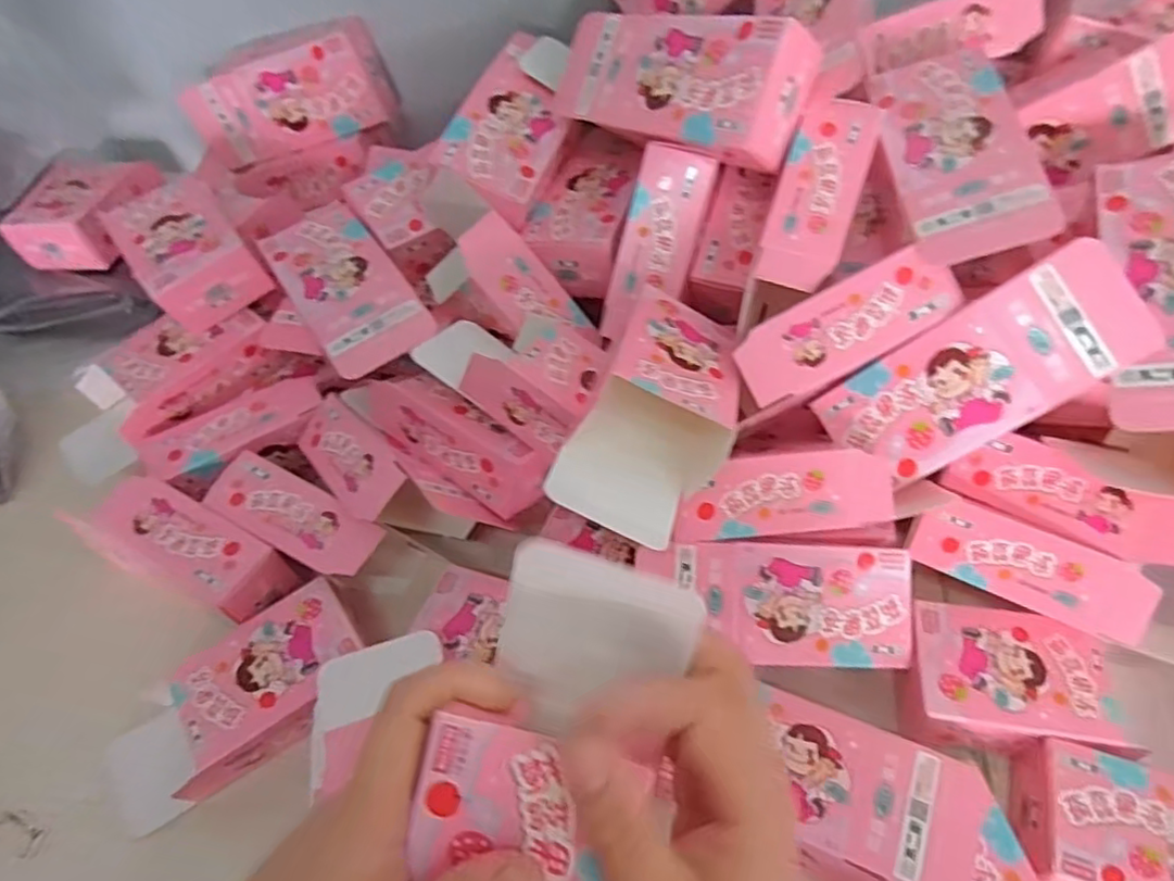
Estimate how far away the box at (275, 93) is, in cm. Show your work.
Endpoints: (188, 119), (384, 63)
Actual size ≈ 17.3 cm
Size in the image = sqrt((384 - 188)^2 + (119 - 63)^2) = 204 px
Focal length ≈ 690 px
Depth = focal length * actual size / size in the image = 690 * 17.3 / 204 = 58.5 cm
